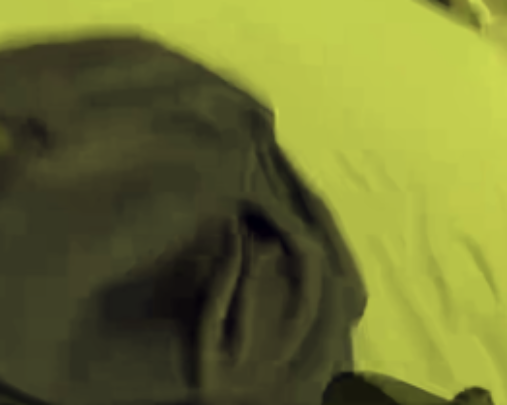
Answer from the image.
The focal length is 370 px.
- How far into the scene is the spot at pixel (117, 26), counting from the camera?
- around 33.6 centimetres
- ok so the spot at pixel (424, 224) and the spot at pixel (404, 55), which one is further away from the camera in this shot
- the spot at pixel (404, 55)
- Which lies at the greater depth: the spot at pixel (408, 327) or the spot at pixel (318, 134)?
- the spot at pixel (318, 134)
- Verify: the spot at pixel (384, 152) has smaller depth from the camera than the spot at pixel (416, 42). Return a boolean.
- true
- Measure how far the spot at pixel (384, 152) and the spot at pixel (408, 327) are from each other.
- around 18.5 centimetres
